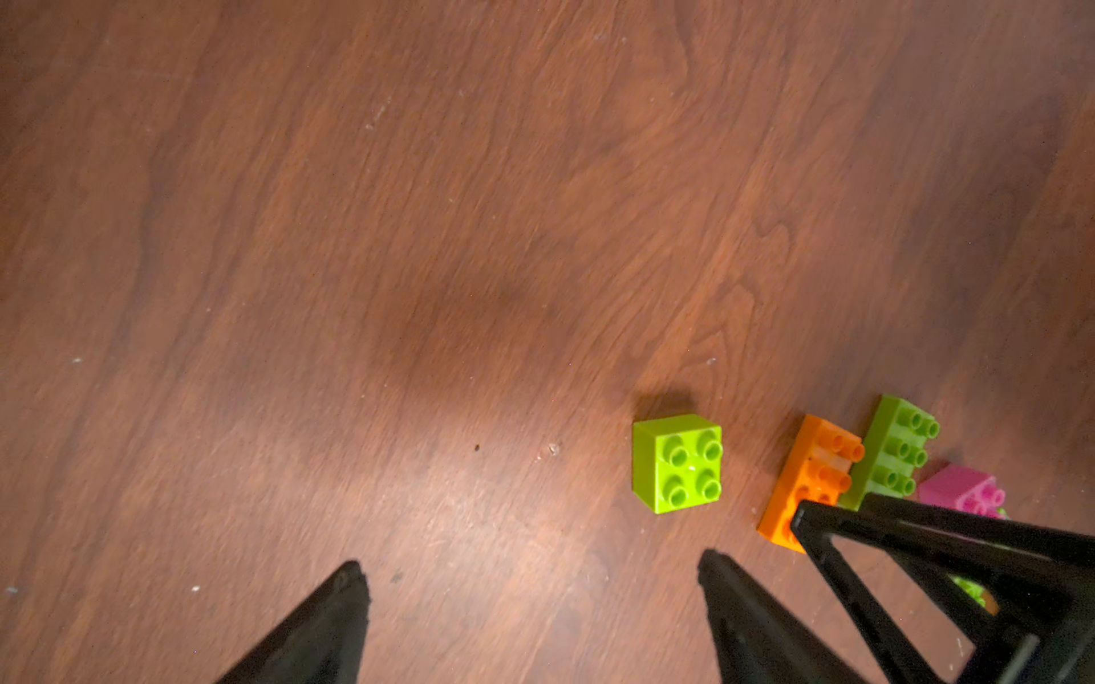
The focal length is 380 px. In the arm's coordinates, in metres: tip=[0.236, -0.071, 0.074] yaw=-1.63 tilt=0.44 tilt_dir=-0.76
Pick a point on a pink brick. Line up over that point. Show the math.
Pink brick: pixel (964, 490)
Going straight down, the gripper lands at: (491, 460)
Offset right in the image ≈ 0.269 m
Offset up in the image ≈ -0.042 m
Image right, in the arm's axes = (cos(yaw), sin(yaw)) = (cos(-1.63), sin(-1.63)) = (-0.059, -0.998)
Image up, in the arm's axes = (-sin(yaw), cos(yaw)) = (0.998, -0.059)
Move = offset right × image right + offset up × image up = 0.269 × (-0.059, -0.998) + (-0.042) × (0.998, -0.059) = (-0.058, -0.266) m
Target = tip + move = (0.236, -0.071) + (-0.058, -0.266) = (0.178, -0.337) m
Length of the move = √((-0.058)² + (-0.266)²) = 0.272 m
Lined up to begin with (within 0.02 m)? 0.272 ≥ 0.02, so no
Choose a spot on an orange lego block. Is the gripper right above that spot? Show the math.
Orange lego block: pixel (827, 450)
Going straight down, the gripper lands at: (491, 460)
Offset right in the image ≈ 0.170 m
Offset up in the image ≈ -0.011 m, ignoring height (the point only appears above the landing spot because of the viewpoint)
Image right, in the arm's axes = (cos(yaw), sin(yaw)) = (cos(-1.63), sin(-1.63)) = (-0.059, -0.998)
Image up, in the arm's axes = (-sin(yaw), cos(yaw)) = (0.998, -0.059)
Move = offset right × image right + offset up × image up = 0.170 × (-0.059, -0.998) + (-0.011) × (0.998, -0.059) = (-0.021, -0.169) m
Target = tip + move = (0.236, -0.071) + (-0.021, -0.169) = (0.215, -0.240) m
Length of the move = √((-0.021)² + (-0.169)²) = 0.170 m
Lined up (within 0.02 m)? 0.170 ≥ 0.02, so no
